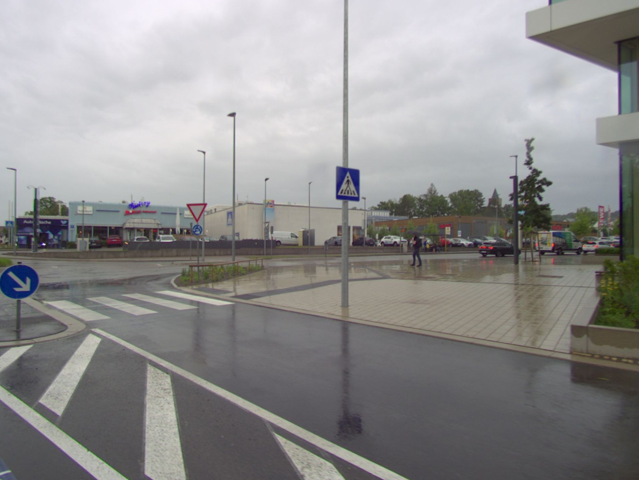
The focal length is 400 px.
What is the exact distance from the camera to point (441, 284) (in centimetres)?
1196

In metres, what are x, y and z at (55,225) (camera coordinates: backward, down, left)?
(-55.47, -1.97, 38.22)

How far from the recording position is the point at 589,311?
7.35 meters

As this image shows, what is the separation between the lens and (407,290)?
1092cm

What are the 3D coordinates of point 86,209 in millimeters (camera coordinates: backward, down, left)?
(-53201, -4096, 32231)

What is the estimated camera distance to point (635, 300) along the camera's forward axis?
807cm

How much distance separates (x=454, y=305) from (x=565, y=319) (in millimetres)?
2065

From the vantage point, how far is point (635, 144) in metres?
17.6

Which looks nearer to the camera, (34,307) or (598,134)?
(34,307)

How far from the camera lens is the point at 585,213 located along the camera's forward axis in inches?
3019

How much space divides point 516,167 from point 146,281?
34715mm

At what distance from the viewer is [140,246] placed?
38.5m

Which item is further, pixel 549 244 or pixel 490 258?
pixel 549 244

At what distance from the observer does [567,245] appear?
150ft

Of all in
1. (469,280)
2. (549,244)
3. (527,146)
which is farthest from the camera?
(549,244)

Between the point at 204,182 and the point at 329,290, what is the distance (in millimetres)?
21207

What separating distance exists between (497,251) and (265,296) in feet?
113

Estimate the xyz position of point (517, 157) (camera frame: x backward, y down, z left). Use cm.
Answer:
(-3405, -655, -1597)

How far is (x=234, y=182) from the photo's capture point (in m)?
20.7

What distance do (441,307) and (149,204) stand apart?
56751mm

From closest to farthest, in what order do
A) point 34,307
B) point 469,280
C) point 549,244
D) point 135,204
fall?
1. point 34,307
2. point 469,280
3. point 549,244
4. point 135,204

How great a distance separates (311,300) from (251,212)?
173 ft
